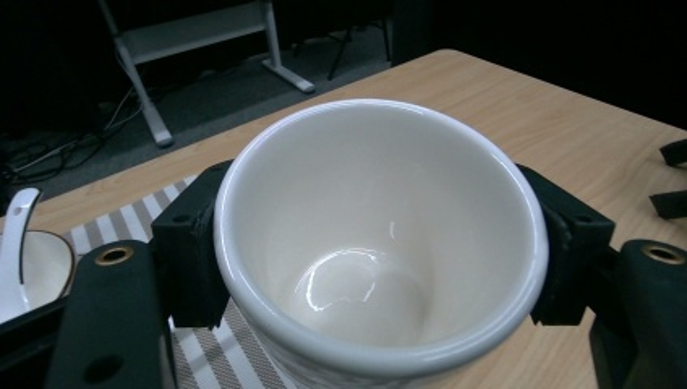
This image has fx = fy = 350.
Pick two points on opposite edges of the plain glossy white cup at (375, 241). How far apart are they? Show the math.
Physical size ≈ 7.0 cm
Opposite edges: (218, 254), (544, 229)
Size in the image = √((544 − 218)² + (254 − 229)²) = 327 px
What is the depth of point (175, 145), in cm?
163.7
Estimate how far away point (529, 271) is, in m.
0.072
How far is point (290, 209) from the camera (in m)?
0.106
